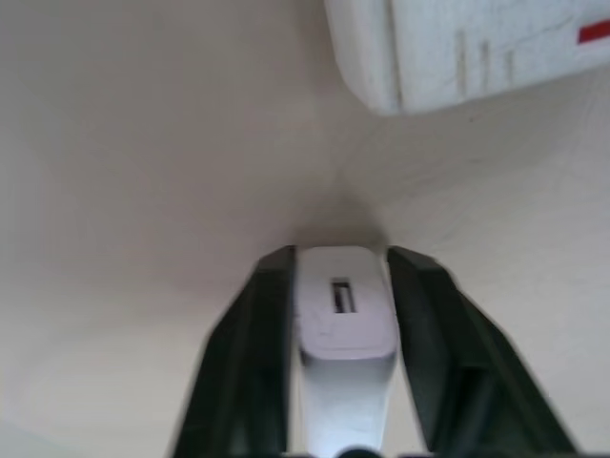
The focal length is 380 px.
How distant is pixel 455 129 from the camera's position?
0.301ft

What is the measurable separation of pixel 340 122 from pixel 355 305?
0.04m

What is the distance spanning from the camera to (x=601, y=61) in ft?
0.20

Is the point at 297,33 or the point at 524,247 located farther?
the point at 524,247

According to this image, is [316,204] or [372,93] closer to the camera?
[372,93]

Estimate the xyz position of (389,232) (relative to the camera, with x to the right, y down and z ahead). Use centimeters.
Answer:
(2.4, 0.1, 10.9)

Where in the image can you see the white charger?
[344, 315]

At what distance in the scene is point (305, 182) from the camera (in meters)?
0.10

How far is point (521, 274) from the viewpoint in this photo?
0.397 feet

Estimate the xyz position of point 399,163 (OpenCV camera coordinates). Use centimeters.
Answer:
(2.5, -1.7, 9.7)

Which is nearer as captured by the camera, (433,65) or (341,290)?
(433,65)

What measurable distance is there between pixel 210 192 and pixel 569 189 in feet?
0.32

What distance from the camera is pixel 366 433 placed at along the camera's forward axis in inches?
4.02

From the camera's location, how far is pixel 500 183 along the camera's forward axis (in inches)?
3.98

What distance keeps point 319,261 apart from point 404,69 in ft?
0.19

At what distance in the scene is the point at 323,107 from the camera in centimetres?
8.8

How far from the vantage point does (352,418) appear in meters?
0.10

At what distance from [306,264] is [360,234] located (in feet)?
0.06
